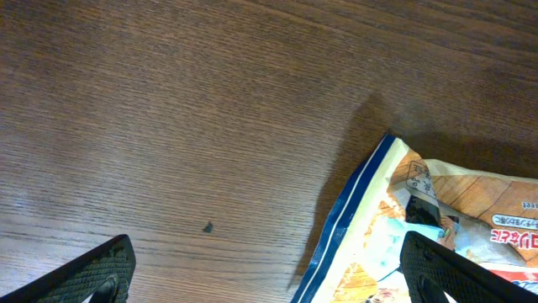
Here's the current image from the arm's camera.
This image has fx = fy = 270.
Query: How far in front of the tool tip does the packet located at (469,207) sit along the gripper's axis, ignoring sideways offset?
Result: Approximately 0.056m.
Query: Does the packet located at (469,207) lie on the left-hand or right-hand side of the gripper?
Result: Right.
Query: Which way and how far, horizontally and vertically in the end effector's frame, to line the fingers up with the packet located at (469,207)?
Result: Right 0.117m, down 0.026m.
